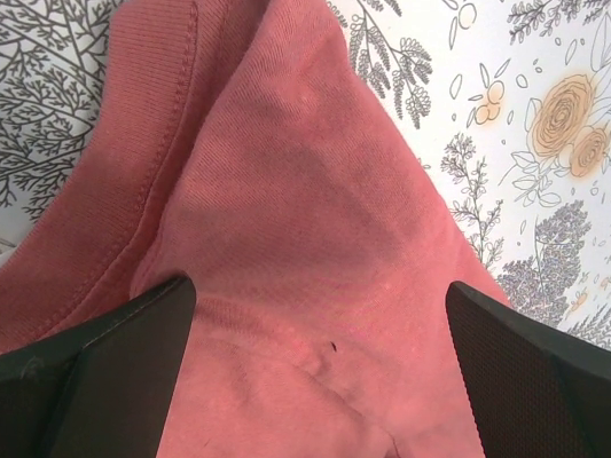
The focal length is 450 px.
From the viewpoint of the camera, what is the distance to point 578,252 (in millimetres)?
280

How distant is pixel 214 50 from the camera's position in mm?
123

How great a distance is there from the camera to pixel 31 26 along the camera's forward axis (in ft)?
0.334

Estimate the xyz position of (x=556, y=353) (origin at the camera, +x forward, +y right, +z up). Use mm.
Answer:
(84, 48, -24)

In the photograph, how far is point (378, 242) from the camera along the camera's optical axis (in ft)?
0.579

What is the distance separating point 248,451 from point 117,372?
0.487 ft

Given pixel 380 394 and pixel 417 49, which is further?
pixel 380 394

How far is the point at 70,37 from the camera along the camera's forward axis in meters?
0.106

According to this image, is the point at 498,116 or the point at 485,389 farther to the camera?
the point at 498,116

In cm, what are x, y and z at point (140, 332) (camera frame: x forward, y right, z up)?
(11.0, -4.0, -2.5)

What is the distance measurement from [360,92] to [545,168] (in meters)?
0.125

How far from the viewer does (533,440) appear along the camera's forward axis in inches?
3.39

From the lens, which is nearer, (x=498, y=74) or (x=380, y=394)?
(x=498, y=74)

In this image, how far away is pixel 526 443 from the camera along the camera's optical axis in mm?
89

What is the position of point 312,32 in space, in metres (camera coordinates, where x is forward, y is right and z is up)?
(0.126, 0.002, 0.055)

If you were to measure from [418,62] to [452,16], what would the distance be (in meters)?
0.018

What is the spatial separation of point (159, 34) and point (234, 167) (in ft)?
0.137

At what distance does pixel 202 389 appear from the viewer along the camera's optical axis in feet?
0.609

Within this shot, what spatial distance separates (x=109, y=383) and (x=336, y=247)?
9.7cm

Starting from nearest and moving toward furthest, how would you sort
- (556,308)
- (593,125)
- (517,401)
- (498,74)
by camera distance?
(517,401), (498,74), (593,125), (556,308)

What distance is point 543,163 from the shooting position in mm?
216

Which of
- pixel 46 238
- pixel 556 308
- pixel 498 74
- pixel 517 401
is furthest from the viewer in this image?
pixel 556 308

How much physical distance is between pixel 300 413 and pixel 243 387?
4.5cm
